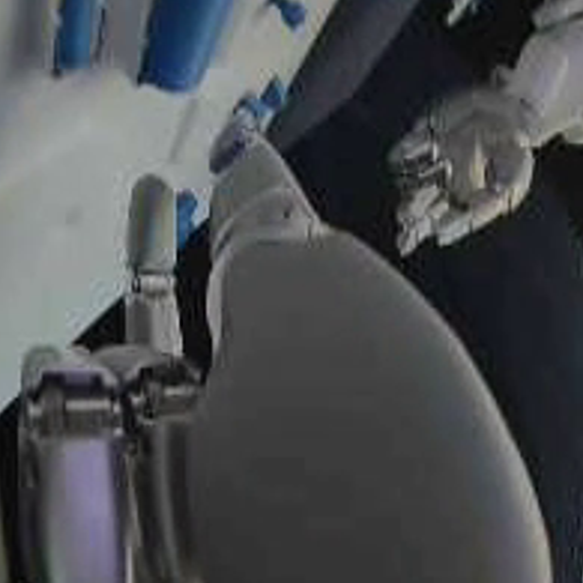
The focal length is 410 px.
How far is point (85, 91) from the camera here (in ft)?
0.467

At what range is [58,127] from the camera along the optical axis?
0.142 m

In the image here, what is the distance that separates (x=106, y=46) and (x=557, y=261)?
2.359 meters

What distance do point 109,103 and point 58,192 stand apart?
44 mm

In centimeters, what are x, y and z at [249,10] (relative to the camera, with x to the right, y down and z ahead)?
(-1.9, -12.4, 20.1)

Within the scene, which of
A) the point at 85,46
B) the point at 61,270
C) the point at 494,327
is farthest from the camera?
the point at 494,327

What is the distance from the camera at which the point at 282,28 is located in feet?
0.838

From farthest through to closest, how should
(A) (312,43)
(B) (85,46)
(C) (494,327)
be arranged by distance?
(C) (494,327)
(A) (312,43)
(B) (85,46)

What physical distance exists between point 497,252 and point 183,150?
1550 mm

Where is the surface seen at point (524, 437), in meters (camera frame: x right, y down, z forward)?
(0.844, 0.405, 1.299)

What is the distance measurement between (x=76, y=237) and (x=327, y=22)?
0.897 ft

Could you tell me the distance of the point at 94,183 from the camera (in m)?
0.198

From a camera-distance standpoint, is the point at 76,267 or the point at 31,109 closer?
the point at 31,109

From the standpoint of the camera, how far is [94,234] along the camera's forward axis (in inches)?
9.38

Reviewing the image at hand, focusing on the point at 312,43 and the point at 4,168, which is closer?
the point at 4,168

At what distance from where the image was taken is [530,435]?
132.8 centimetres

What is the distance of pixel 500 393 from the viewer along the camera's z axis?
1.270 metres

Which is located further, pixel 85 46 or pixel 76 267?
pixel 76 267

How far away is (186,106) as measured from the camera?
230 millimetres

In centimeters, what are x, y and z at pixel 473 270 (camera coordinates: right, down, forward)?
(65.1, -6.1, 137.9)

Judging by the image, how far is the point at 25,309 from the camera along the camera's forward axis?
0.213 meters

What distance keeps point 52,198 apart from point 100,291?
0.159m

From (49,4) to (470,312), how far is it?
4.515ft
